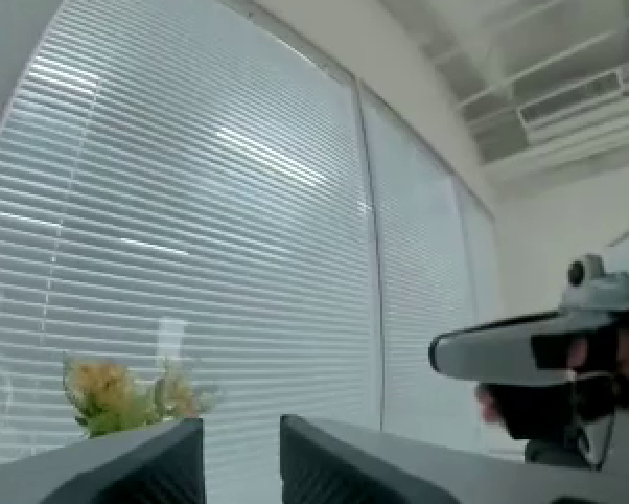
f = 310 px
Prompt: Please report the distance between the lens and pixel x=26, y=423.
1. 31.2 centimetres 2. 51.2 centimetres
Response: 1

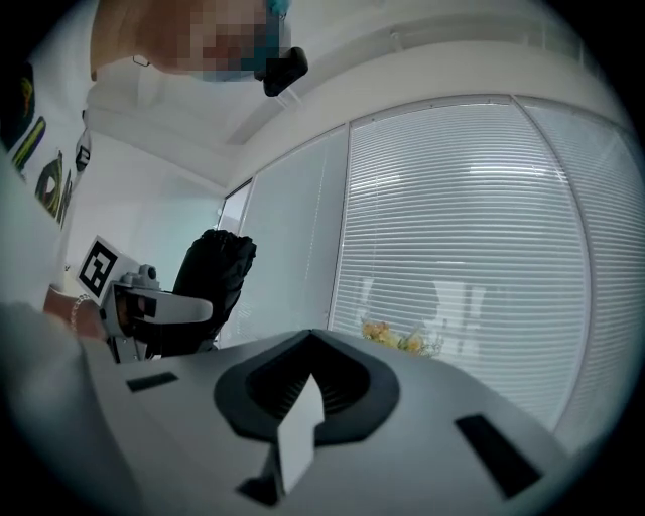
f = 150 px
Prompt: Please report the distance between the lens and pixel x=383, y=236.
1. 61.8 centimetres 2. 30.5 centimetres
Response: 1

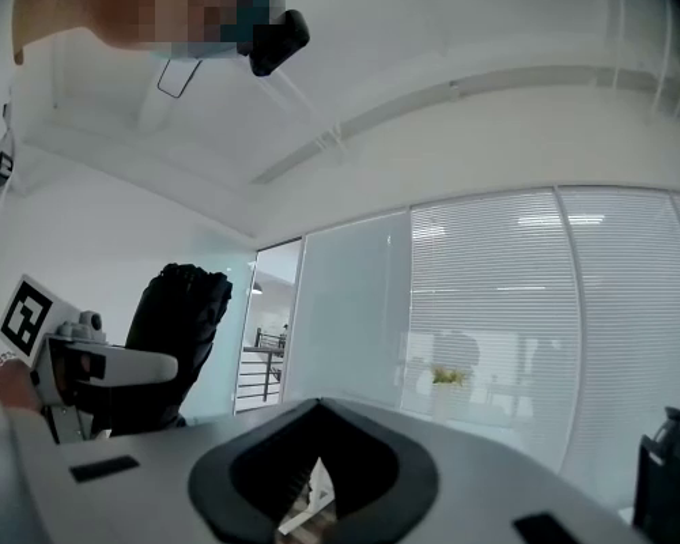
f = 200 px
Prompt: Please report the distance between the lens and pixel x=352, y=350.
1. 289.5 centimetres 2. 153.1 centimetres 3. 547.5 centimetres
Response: 2

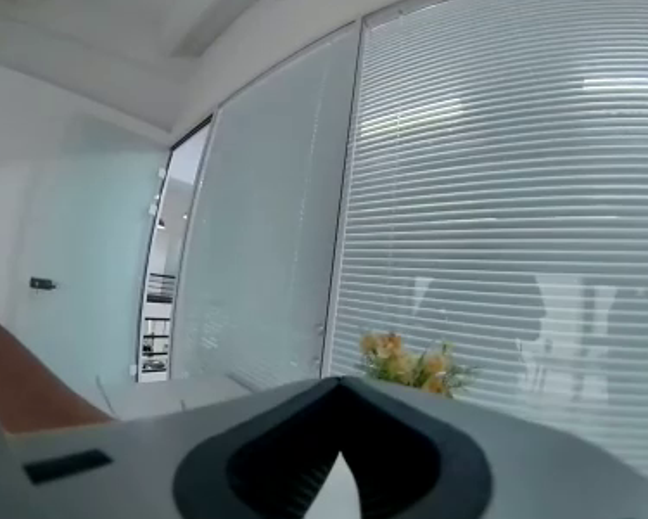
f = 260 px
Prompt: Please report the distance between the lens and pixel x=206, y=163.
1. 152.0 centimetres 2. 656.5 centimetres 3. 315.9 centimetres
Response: 1

